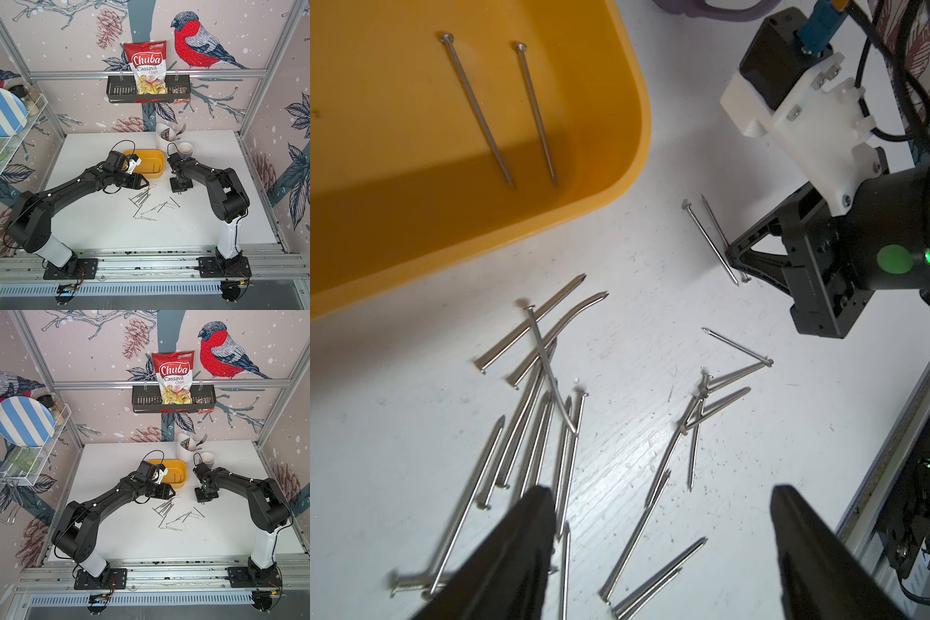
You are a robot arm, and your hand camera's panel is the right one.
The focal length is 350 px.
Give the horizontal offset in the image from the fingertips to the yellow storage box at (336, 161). Left 14.3 cm
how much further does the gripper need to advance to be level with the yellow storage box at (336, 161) 9.8 cm
